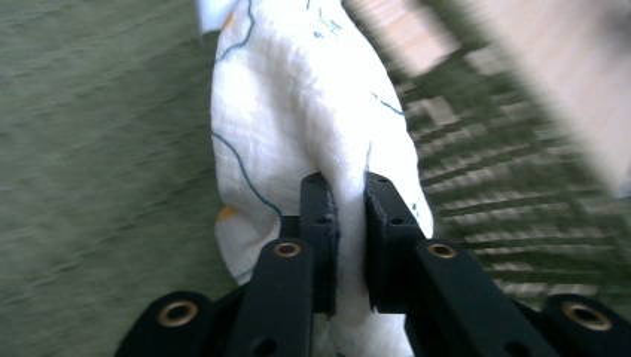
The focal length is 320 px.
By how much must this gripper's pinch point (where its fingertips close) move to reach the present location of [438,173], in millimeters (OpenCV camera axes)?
(72, -11, 101)

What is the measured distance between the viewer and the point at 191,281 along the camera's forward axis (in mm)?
178

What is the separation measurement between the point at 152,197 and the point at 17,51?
10.7cm

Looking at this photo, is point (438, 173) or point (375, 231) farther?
point (438, 173)

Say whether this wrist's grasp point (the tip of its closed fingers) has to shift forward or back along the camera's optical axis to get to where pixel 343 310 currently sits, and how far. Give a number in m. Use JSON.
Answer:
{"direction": "back", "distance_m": 0.027}

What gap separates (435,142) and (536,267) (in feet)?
0.34

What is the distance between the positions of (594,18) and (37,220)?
586 mm

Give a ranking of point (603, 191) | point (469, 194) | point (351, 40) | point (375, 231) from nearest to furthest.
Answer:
point (375, 231)
point (351, 40)
point (603, 191)
point (469, 194)

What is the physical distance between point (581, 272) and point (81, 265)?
269 millimetres

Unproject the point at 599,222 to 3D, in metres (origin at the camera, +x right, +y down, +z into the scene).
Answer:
(0.135, 0.021, 0.153)

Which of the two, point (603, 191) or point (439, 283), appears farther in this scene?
point (603, 191)

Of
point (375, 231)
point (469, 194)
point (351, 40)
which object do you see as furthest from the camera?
point (469, 194)

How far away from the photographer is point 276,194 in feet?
0.35

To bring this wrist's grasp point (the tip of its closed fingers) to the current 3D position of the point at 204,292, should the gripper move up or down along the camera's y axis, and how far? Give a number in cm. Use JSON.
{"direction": "down", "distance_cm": 5.6}

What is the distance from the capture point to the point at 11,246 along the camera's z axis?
0.15m

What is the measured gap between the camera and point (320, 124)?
0.10m

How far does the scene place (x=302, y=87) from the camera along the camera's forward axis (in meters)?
0.10

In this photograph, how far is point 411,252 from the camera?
0.07 metres

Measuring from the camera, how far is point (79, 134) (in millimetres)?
176

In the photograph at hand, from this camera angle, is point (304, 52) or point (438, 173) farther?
point (438, 173)

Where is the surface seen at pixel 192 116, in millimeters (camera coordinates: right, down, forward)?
(-76, -39, 200)

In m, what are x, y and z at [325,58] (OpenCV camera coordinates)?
(0.003, -0.037, 0.099)

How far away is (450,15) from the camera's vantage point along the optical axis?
0.14m

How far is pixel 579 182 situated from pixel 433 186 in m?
0.09

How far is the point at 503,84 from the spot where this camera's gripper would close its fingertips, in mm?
94

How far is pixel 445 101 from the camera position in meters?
0.17

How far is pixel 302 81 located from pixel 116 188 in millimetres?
136
